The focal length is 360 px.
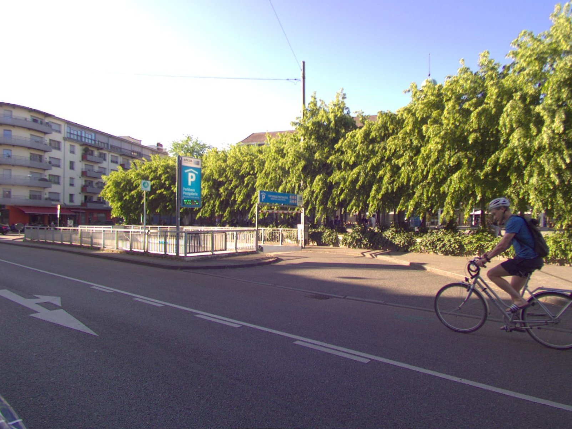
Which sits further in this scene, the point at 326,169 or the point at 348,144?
the point at 326,169

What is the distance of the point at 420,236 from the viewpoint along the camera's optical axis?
1628 centimetres

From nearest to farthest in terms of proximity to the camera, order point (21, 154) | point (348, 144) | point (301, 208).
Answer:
1. point (348, 144)
2. point (301, 208)
3. point (21, 154)

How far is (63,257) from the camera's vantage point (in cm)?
1580

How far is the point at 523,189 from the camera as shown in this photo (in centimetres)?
1223

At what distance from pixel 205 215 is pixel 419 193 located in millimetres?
17948

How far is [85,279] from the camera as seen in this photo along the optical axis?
9.30 meters

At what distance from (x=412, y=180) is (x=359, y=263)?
4.30 meters

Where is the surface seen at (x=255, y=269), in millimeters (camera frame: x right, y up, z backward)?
(-1002, -1777, -11826)

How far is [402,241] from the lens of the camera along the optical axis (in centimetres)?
1643

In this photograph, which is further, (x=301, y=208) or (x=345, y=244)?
(x=301, y=208)

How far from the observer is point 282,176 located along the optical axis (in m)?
22.1

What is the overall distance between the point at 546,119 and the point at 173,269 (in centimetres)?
1280

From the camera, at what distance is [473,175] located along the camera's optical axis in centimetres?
1312

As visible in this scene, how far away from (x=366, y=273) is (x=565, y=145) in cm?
652

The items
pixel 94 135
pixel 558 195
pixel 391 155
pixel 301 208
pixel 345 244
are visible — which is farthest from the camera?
pixel 94 135

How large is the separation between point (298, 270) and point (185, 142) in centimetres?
4850

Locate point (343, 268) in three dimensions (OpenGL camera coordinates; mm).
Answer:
(1935, -1758, -12098)

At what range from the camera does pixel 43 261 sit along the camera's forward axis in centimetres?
1353

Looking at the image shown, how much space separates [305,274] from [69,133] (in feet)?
211

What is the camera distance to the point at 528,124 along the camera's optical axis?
11.4 meters

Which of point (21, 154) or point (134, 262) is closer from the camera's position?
point (134, 262)

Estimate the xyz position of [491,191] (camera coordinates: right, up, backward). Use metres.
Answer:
(7.12, 0.77, -12.72)
